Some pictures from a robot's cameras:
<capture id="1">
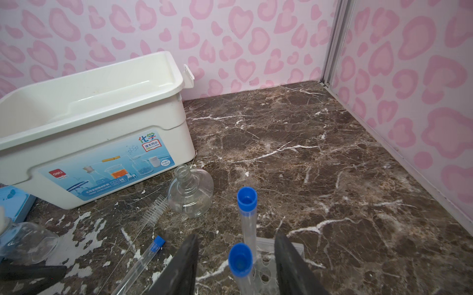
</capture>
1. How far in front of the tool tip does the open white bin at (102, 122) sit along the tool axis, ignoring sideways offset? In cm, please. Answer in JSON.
{"value_cm": 17.5}
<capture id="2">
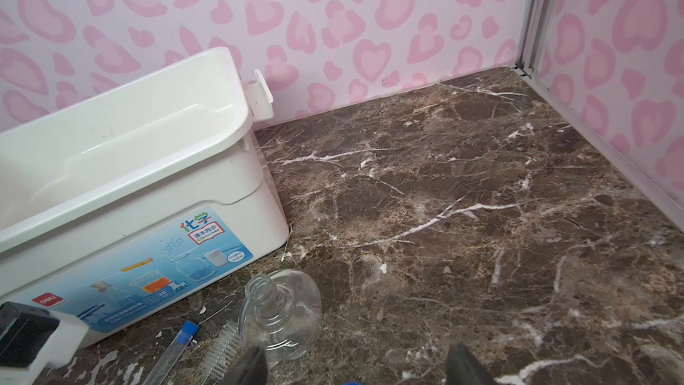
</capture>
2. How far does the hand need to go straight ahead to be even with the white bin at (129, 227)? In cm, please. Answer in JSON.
{"value_cm": 14.9}
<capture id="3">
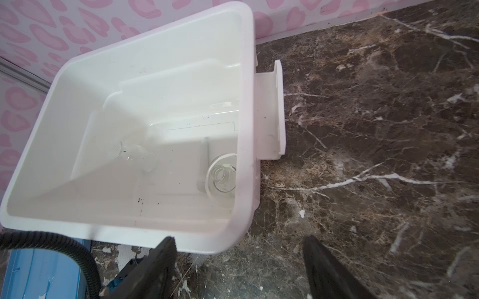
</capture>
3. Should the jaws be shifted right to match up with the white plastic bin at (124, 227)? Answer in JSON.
{"value": false}
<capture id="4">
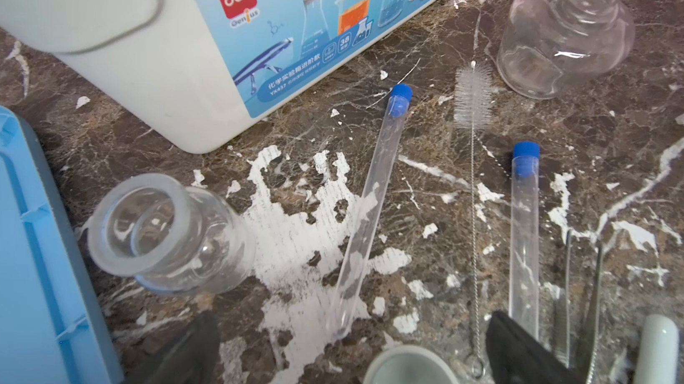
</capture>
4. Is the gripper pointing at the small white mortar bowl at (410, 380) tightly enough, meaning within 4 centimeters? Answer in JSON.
{"value": false}
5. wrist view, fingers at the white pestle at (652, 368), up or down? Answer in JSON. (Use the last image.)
{"value": "down"}
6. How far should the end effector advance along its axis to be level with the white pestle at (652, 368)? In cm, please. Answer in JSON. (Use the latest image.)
{"value_cm": 2.3}
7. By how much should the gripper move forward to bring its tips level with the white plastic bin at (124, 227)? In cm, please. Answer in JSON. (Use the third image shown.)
{"value_cm": 4.0}
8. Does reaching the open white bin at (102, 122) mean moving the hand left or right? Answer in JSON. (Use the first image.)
{"value": "left"}
